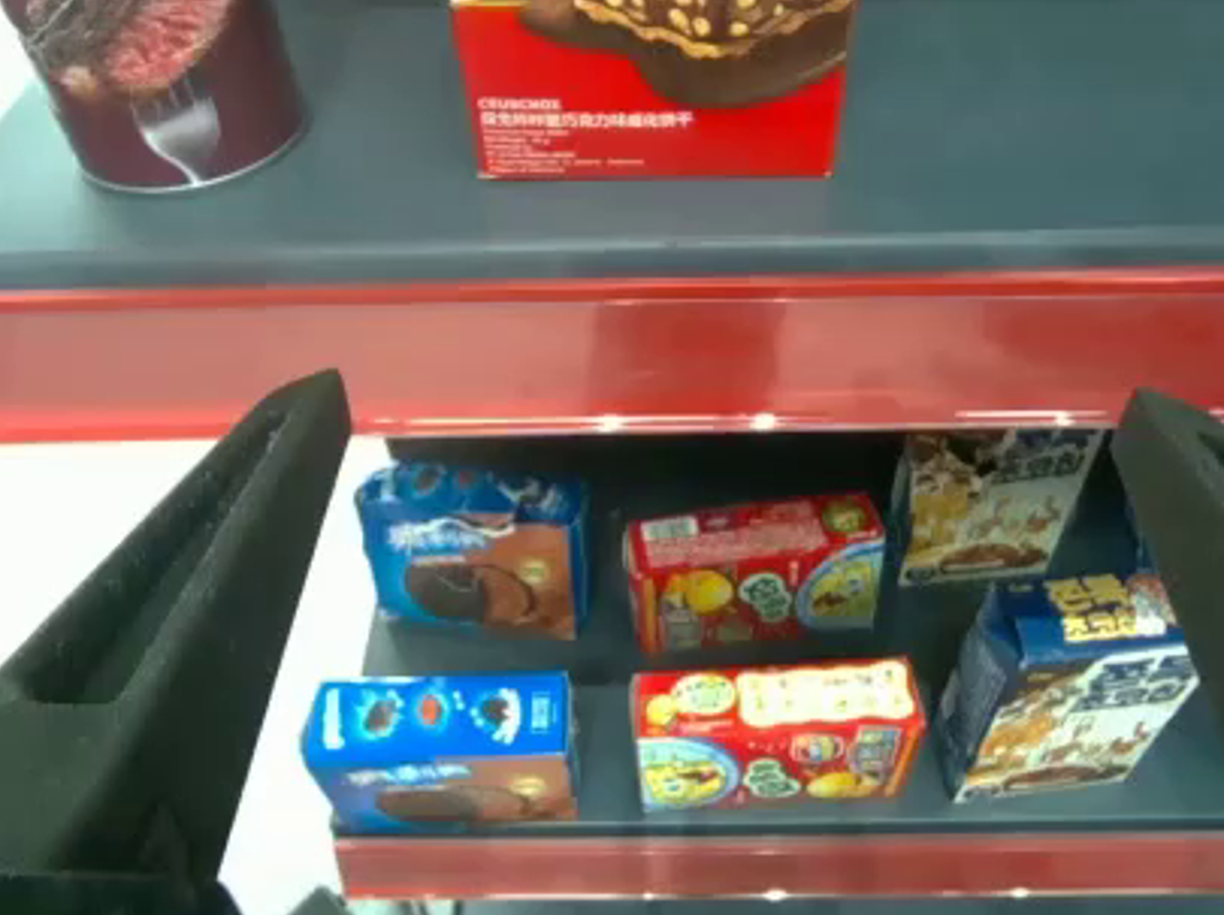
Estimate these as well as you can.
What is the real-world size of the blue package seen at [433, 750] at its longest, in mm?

About 135 mm.

